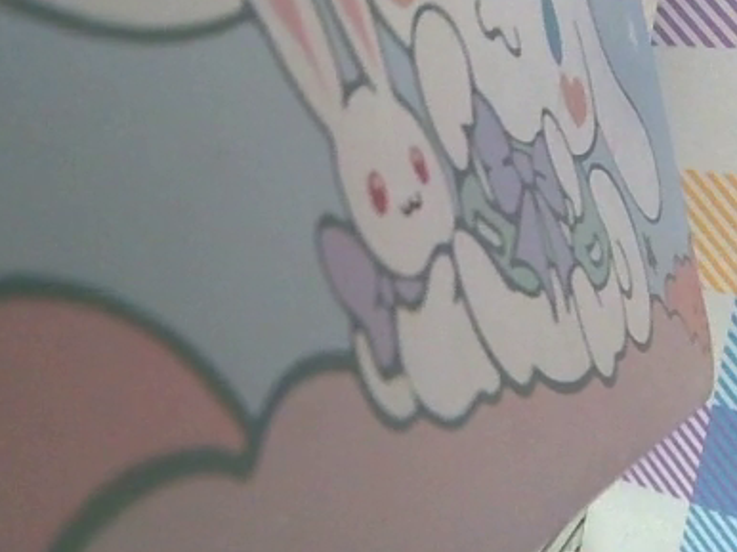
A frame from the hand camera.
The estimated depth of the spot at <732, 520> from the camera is 63.5 centimeters.
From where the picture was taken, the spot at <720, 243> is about 59.6 centimeters away.
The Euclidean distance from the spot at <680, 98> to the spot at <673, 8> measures 6.5 centimeters.
